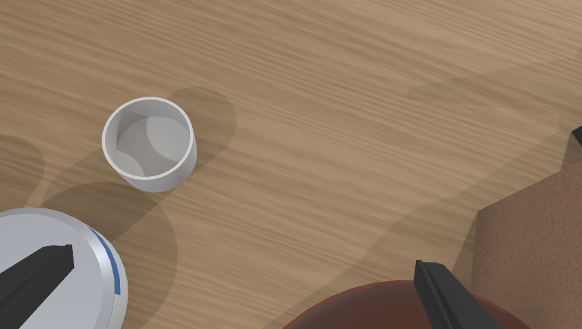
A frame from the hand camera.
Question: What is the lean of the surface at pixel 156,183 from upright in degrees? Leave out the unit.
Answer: 1

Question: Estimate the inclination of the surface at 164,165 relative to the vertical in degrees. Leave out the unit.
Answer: 90

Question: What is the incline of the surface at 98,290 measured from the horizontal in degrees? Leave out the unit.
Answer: 0

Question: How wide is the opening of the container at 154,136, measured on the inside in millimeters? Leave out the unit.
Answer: 43

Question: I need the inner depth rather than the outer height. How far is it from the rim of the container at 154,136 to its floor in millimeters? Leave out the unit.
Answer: 21

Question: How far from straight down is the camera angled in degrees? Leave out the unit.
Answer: 19

